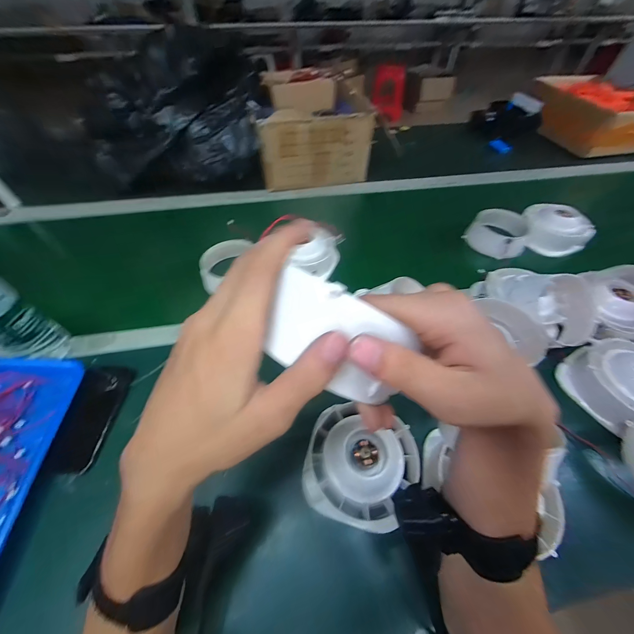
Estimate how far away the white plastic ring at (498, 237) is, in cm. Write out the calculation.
Edges: (461, 236), (526, 236)
True size ≈ 15.2 cm
Apparent size = 526 − 461 = 65 px
Focal length ≈ 270 px
Distance = focal length × true size / apparent size = 270 × 15.2 / 65 = 63.1 cm
